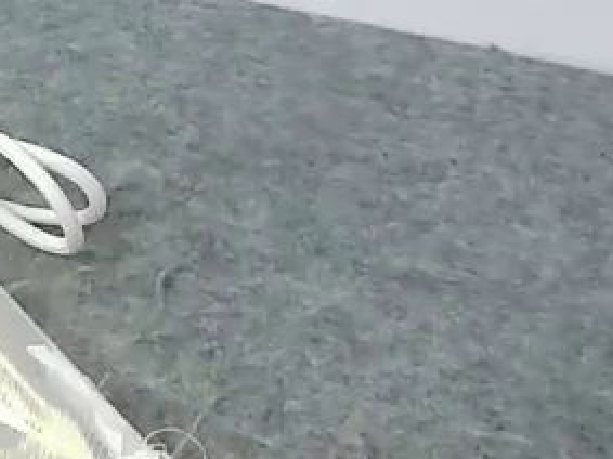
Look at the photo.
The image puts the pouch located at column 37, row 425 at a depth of 26.0 cm.
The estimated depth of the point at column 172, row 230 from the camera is 31.1 cm.
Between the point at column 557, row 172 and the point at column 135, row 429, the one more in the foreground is the point at column 135, row 429.
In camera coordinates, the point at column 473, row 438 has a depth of 26.0 cm.
